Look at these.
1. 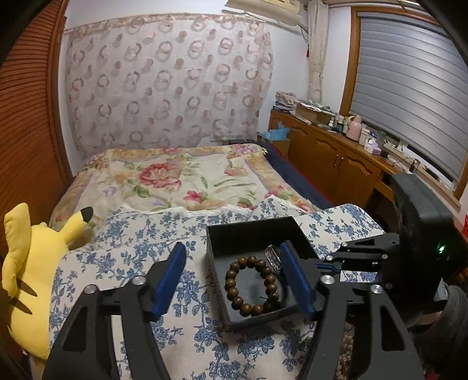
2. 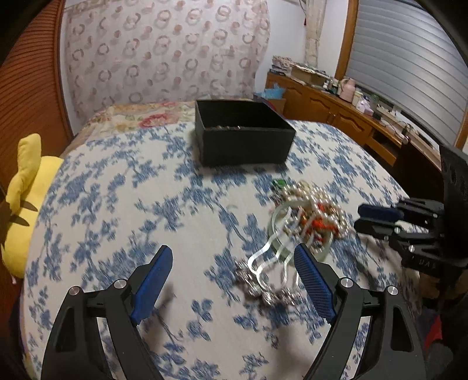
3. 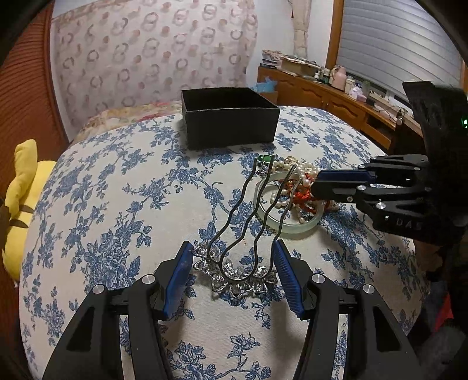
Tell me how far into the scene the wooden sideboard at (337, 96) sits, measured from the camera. About 111.3 centimeters.
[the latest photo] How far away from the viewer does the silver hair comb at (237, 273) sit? About 12.7 centimeters.
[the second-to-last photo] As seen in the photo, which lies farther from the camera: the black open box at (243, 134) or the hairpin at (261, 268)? The black open box.
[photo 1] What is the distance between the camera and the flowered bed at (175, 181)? About 91.3 centimeters.
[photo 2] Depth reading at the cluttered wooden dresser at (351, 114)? About 108.8 centimeters.
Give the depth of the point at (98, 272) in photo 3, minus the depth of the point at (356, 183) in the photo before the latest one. -15.1 centimeters.
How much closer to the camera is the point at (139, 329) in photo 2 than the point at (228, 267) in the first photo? 14.4 centimeters.
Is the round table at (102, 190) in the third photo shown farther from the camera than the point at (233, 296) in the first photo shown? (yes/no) No.
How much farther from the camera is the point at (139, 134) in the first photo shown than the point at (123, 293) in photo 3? 157.4 centimeters.
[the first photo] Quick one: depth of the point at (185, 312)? About 18.2 centimeters.
